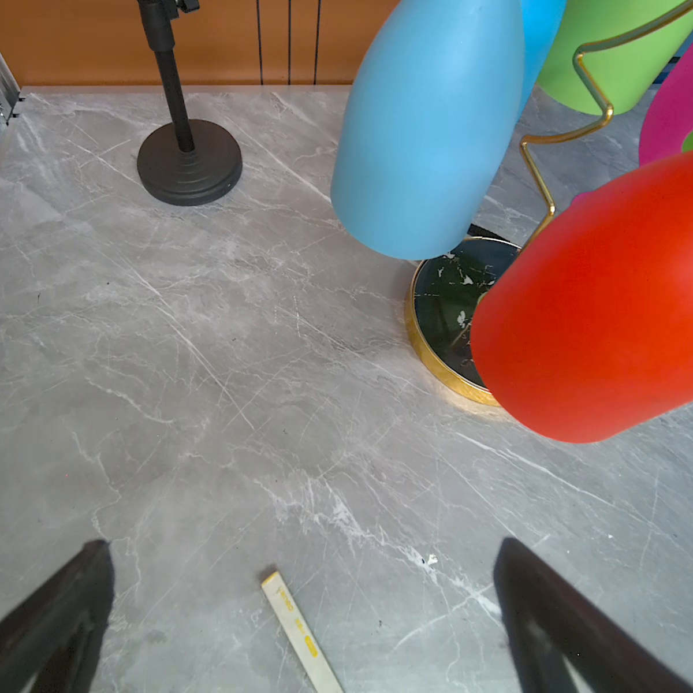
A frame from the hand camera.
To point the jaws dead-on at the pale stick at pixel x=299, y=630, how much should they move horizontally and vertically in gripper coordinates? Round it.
In the gripper's frame, pointing the fingers straight at the pale stick at pixel x=299, y=630 calls for a shift of 1 cm to the left and 18 cm down.
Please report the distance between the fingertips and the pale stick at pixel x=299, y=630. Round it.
The pale stick at pixel x=299, y=630 sits 20 cm from the gripper's fingertips.
